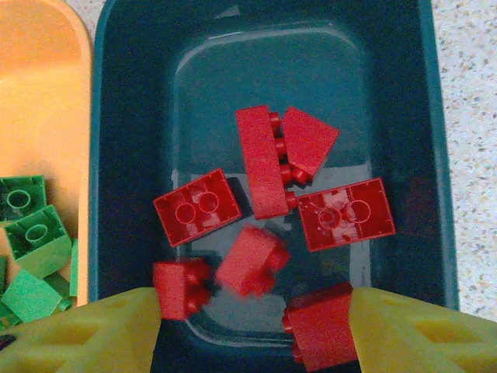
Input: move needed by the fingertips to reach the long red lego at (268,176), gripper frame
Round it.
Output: 0.01 m to the right, 0.00 m up and 0.09 m forward.
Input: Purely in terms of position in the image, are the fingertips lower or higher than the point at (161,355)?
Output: Higher.
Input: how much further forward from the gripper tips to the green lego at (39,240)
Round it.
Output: 0.09 m.
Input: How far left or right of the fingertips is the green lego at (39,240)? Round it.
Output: 0.14 m to the left.
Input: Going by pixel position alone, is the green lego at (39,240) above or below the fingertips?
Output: Above.
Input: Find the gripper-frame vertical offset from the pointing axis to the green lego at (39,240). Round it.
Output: 0.04 m down.
